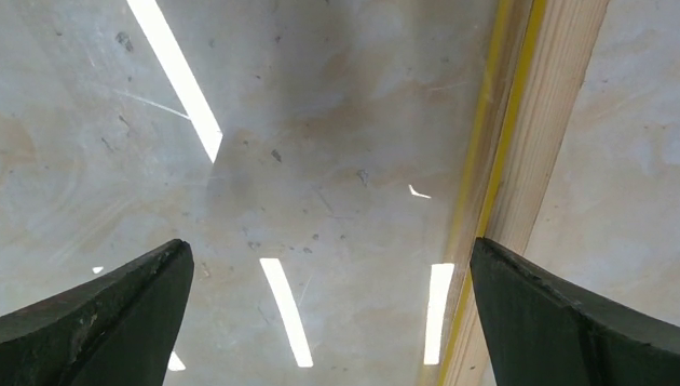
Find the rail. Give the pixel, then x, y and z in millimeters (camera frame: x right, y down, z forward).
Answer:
(548,104), at (61, -26, 135)

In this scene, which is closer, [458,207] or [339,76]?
[339,76]

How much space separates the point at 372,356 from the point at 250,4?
15.9cm

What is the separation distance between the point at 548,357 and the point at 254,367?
160 millimetres

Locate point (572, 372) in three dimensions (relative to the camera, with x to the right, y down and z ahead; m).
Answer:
(0.042, 0.033, 0.085)

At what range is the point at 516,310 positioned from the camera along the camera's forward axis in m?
0.111

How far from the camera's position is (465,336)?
0.197m

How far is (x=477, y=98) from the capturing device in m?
0.143

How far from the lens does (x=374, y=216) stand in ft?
0.557

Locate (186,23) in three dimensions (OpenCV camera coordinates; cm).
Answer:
(-4.4, -4.8, 13.2)

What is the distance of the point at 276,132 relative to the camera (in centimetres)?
15.1

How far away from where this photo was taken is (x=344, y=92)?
143 mm

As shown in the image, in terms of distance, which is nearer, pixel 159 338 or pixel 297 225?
pixel 159 338

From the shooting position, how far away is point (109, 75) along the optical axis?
14.1 cm

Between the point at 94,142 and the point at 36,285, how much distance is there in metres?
0.082

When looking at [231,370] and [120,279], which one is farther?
[231,370]

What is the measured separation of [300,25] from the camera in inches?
5.16

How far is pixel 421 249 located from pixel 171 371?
0.453 ft
